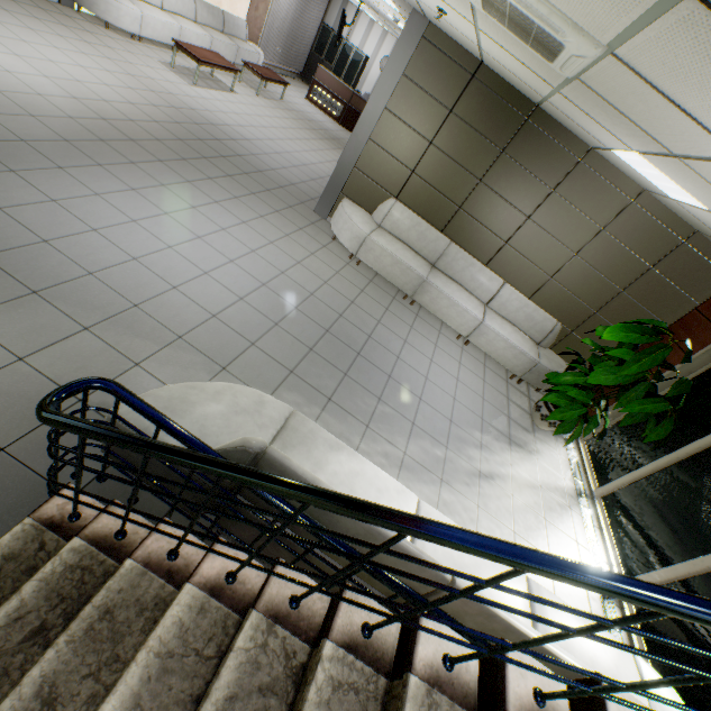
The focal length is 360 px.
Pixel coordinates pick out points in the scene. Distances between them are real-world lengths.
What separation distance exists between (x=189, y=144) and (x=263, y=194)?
57.7 inches

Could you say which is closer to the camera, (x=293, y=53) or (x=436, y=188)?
(x=436, y=188)

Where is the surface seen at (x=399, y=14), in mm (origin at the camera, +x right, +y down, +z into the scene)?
(834, -6475, 6805)

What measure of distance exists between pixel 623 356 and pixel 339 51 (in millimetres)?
16998

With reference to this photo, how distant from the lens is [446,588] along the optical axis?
1.19 meters

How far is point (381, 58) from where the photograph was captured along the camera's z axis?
1517 centimetres

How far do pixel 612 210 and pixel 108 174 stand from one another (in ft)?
23.3

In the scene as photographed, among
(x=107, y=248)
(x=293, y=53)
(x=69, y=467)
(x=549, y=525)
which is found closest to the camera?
(x=69, y=467)

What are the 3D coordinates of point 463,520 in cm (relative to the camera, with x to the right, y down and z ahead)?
(111, 169, 368)

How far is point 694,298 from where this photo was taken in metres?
5.73

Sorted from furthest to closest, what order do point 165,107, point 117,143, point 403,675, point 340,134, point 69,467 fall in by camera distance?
point 340,134, point 165,107, point 117,143, point 69,467, point 403,675

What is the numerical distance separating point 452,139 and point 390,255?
2.02 metres

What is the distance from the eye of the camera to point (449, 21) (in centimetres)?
418

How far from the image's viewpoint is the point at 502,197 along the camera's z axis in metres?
5.88

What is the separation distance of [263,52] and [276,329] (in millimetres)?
14238

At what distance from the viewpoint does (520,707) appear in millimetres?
1302

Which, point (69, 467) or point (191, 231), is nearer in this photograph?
point (69, 467)

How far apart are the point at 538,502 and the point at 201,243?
5.34m

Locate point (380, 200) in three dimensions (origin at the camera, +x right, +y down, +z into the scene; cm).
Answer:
(45, -281, 651)

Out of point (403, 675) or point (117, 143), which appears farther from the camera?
point (117, 143)

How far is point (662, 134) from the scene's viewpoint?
2538mm

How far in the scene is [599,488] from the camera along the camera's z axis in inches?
211

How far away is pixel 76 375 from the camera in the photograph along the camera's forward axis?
2.67 meters
